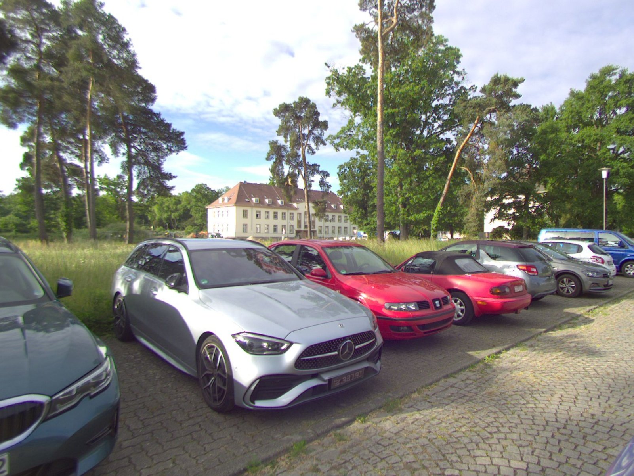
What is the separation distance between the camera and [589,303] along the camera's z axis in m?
8.98

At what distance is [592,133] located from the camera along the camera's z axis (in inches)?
2131

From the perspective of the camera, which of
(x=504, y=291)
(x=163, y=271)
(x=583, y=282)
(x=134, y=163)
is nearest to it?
(x=163, y=271)

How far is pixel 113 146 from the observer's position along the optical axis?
132 ft

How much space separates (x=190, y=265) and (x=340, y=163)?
7488 centimetres

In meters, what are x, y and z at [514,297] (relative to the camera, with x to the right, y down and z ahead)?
(3.37, 0.97, 6.55)

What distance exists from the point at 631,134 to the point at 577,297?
59.2 meters

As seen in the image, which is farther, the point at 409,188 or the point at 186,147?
the point at 409,188

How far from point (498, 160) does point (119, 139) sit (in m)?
41.5

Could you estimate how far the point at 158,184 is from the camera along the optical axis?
45594 mm

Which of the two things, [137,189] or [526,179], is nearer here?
[137,189]

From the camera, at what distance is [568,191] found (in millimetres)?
52528

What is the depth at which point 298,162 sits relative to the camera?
195ft

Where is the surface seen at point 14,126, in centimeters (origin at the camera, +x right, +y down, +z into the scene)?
(-2422, -863, 3279)

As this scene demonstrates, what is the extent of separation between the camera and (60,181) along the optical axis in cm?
4431

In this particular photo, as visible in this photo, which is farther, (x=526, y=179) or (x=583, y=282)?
(x=526, y=179)

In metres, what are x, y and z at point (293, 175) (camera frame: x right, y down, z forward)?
(-3.54, -8.95, 58.97)

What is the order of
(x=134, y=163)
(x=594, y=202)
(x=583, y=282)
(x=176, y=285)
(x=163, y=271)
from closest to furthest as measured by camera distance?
(x=176, y=285)
(x=163, y=271)
(x=583, y=282)
(x=134, y=163)
(x=594, y=202)

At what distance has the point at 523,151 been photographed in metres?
53.4

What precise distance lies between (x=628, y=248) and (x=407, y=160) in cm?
3603

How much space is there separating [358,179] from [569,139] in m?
34.9

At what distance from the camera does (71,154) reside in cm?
4849

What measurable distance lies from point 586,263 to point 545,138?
52.3 metres
